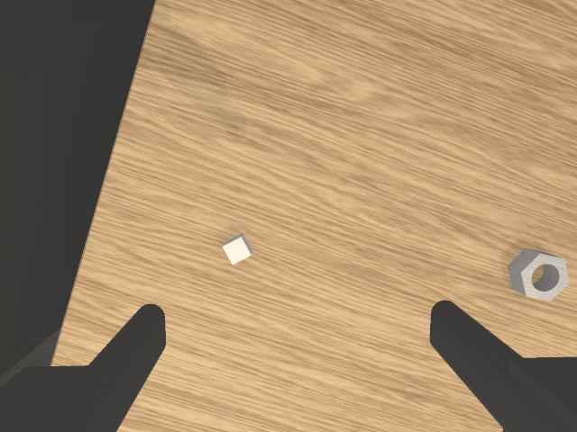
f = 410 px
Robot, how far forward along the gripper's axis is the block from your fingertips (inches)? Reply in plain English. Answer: Measured along the approach axis, the fingertips are short of the block by 6.9 in.
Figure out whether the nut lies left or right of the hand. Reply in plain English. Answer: Relative to the gripper, the nut is on the right.
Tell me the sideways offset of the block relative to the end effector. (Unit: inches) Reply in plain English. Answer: The left/right gap between the gripper fingers and the block measures 1.5 in left.
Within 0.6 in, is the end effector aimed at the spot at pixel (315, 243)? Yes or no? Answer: No
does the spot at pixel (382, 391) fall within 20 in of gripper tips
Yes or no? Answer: Yes
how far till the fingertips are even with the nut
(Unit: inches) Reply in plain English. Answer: The along-axis distance from the fingertips to the nut works out to 7.3 in.
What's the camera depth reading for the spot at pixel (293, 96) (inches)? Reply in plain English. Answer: Seen from the camera, the spot at pixel (293, 96) lies at a depth of 13.0 in.
